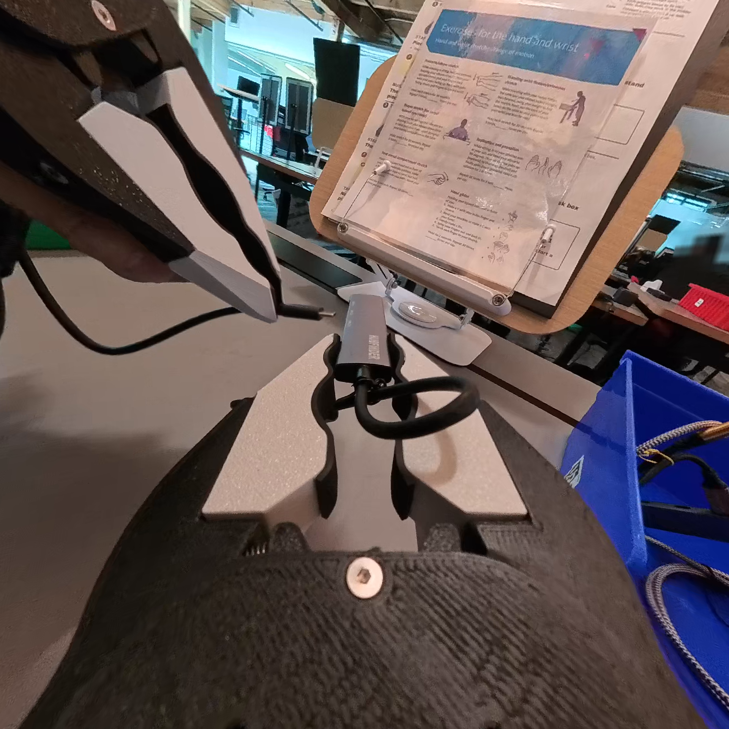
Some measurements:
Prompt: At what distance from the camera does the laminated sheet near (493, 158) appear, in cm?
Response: 32.7 cm, roughly.

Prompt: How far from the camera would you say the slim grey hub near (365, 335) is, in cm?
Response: Maybe 13.7 cm.

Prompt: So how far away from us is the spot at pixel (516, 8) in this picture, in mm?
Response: About 331 mm from the camera.

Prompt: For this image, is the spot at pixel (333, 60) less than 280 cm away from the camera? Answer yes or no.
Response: Yes

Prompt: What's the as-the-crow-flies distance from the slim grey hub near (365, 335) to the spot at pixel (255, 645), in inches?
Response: roughly 4.3 in

